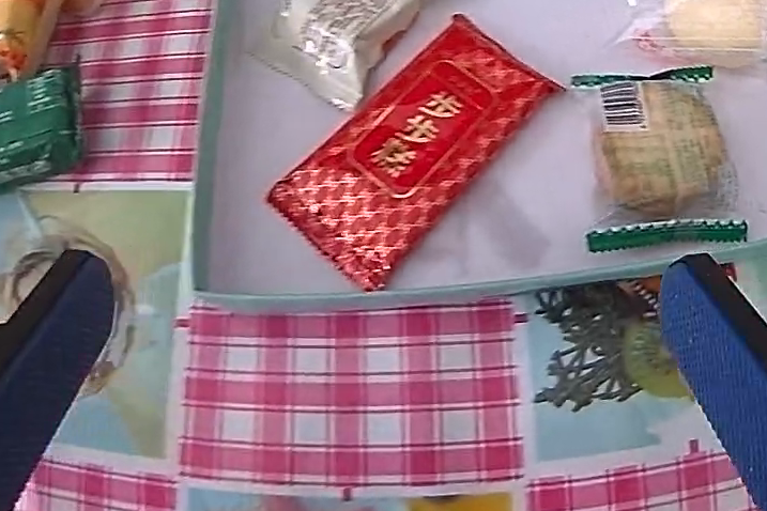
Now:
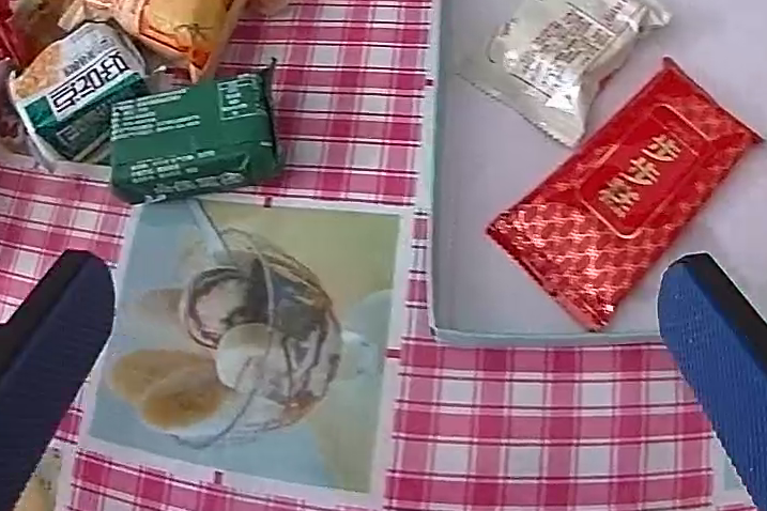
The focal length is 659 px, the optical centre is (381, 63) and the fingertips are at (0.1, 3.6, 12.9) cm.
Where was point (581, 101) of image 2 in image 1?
[357, 65]
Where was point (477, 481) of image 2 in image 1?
[265, 448]
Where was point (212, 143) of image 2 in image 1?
[20, 135]
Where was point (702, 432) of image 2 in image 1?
[506, 399]
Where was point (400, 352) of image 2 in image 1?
[188, 321]
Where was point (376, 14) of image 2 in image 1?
[179, 4]
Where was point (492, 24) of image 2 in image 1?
[279, 0]
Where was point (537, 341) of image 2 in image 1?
[315, 306]
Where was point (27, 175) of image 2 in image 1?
out of view
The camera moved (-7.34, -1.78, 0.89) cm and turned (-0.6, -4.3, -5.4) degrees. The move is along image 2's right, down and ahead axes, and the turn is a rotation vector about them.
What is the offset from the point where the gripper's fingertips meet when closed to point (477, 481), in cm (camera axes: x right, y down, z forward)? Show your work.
Match in image 1: (265, 448)
Lens distortion: too large to triangulate
Depth ~ 20.1 cm
Right of the camera ~ 3.5 cm
Down from the camera ~ 15.1 cm
Offset = (right, down, depth) - fingertips = (3.5, 15.1, 20.1) - (0.1, 3.6, 12.9) = (3.4, 11.5, 7.2) cm
Between the fingers? no
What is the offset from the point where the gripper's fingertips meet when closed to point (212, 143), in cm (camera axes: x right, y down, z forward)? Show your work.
Match in image 1: (20, 135)
Lens distortion: too large to triangulate
Depth ~ 26.3 cm
Right of the camera ~ -6.9 cm
Down from the camera ~ 3.3 cm
Offset = (right, down, depth) - fingertips = (-6.9, 3.3, 26.3) - (0.1, 3.6, 12.9) = (-7.0, -0.3, 13.4) cm
Between the fingers? no
